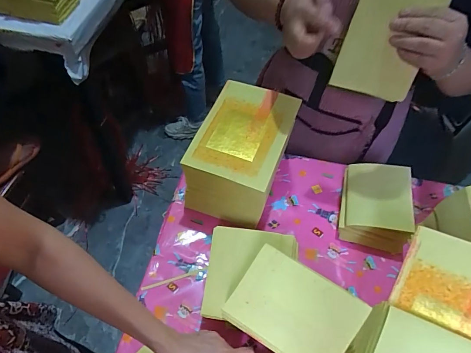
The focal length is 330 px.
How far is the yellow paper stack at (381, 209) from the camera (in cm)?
65.3
